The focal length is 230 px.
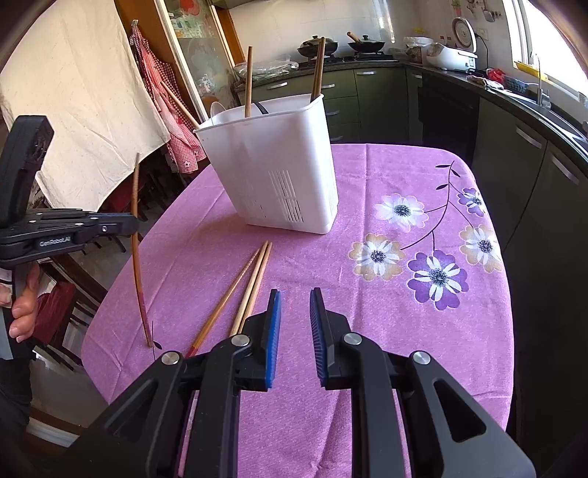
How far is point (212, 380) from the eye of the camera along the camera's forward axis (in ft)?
0.188

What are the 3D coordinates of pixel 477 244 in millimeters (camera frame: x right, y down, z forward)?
(227, 2, 207)

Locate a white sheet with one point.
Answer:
(81, 92)

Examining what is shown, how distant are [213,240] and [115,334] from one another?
225mm

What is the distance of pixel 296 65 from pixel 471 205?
5.684ft

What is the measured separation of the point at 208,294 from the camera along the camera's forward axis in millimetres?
263

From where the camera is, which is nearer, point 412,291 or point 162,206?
point 412,291

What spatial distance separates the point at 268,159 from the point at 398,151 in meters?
0.295

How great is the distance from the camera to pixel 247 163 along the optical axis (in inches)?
9.09

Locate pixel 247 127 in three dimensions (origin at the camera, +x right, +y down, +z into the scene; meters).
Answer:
(-0.041, -0.108, 0.191)

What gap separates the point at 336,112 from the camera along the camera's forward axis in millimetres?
1492

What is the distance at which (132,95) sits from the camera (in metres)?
0.810

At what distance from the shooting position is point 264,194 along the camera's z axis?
262 mm

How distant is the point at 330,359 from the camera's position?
0.243ft

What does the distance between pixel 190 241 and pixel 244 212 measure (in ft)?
0.368

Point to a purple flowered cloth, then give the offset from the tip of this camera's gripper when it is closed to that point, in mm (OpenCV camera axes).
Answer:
(423, 257), offset (145, -19, 92)

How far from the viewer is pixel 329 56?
1323mm

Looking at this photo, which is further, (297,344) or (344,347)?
(297,344)

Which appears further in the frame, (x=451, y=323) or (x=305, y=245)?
(x=305, y=245)
